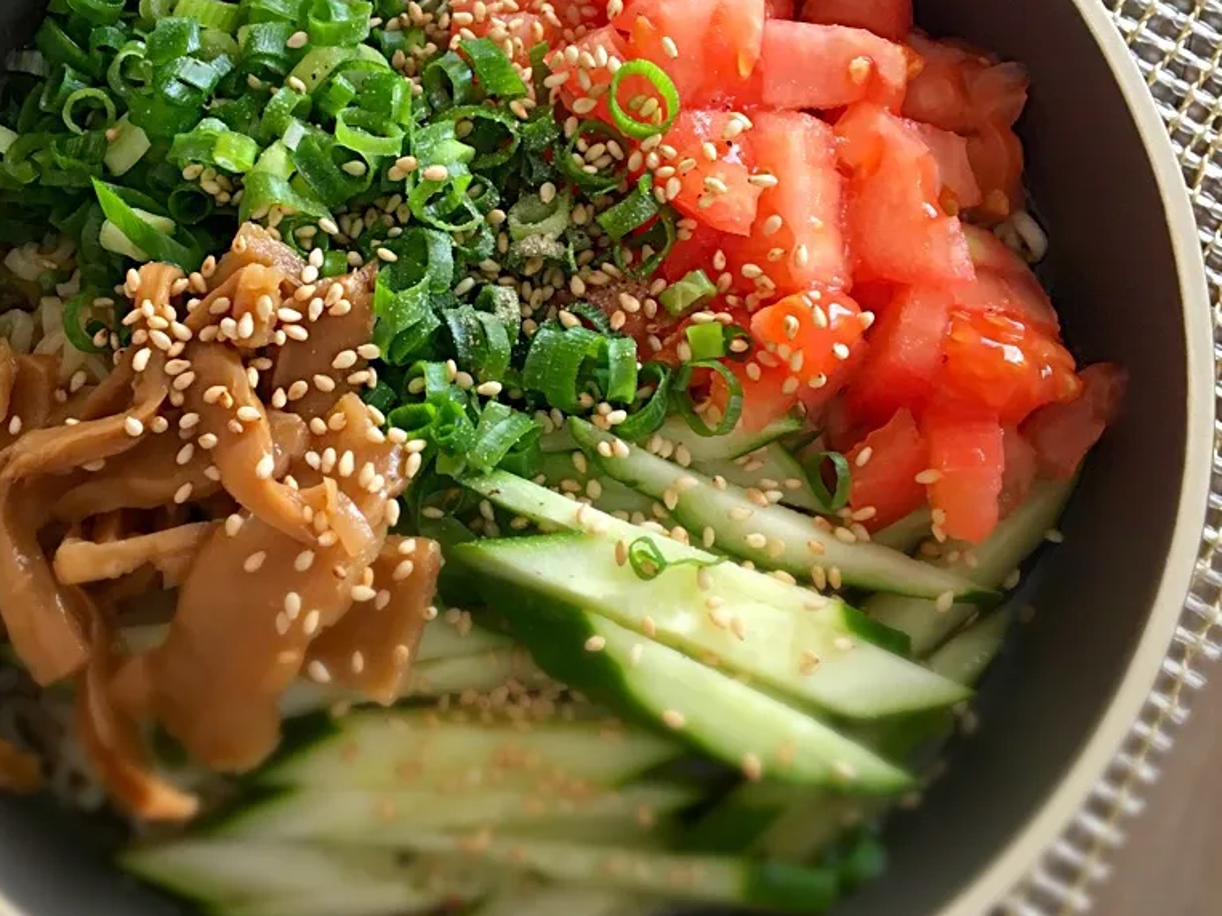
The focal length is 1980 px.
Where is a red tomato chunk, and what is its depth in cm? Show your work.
Pixel: (828, 68)
Edges: (759, 61), (905, 74)
Apparent span = √((905 − 759)² + (74 − 61)²) = 147 px
True span ≈ 2.1 cm
Depth = focal length × true span / apparent span = 1980 × 2.1 / 147 = 28.3 cm
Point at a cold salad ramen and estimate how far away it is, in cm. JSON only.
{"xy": [482, 391], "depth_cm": 26.6}
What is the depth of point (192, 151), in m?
0.270
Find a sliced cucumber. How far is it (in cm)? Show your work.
Pixel: (713, 620)
Edges: (458, 548), (963, 697)
Apparent span = √((963 − 458)² + (697 − 548)²) = 527 px
True span ≈ 6.7 cm
Depth = focal length × true span / apparent span = 1980 × 6.7 / 527 = 25.2 cm
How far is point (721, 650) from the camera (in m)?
0.251
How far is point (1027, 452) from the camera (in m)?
0.271
